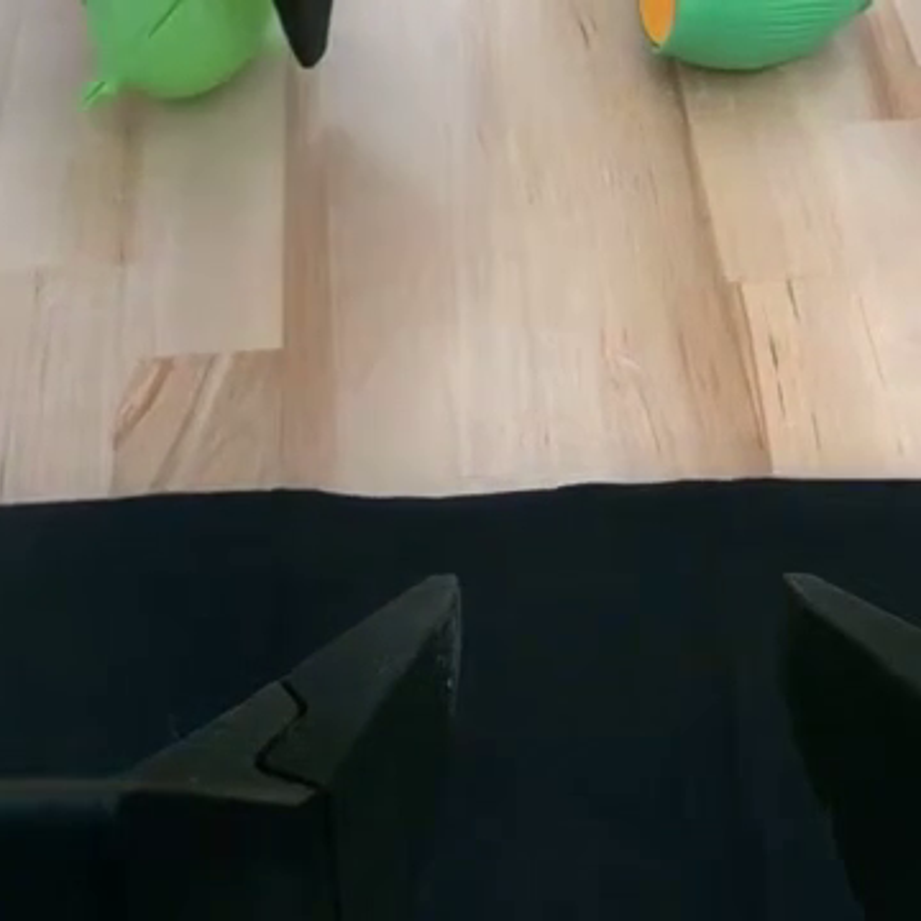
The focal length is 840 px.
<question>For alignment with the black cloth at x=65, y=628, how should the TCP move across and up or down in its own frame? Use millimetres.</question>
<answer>126 millimetres left, then 48 millimetres down</answer>
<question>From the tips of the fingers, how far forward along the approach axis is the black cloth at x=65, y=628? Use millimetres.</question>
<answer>73 millimetres</answer>
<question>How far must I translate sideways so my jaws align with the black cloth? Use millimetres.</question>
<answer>126 millimetres left</answer>
